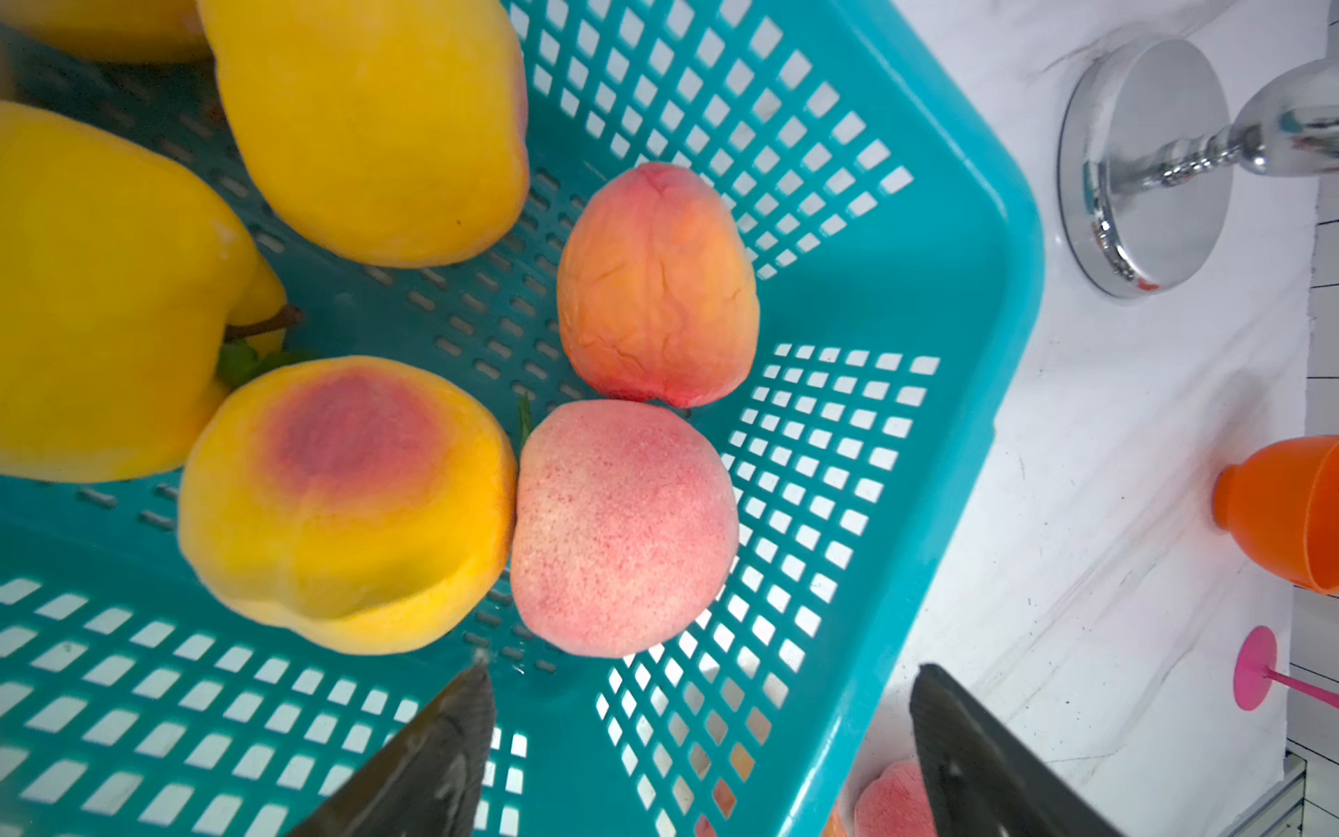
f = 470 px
Prompt: How wide is the orange-pink peach located at (655, 282), so I know how far to open the claw?
Response: About 6.2 cm.

Prompt: What's the camera's distance to the orange-pink peach located at (655, 282)?
Response: Roughly 13.1 cm from the viewpoint.

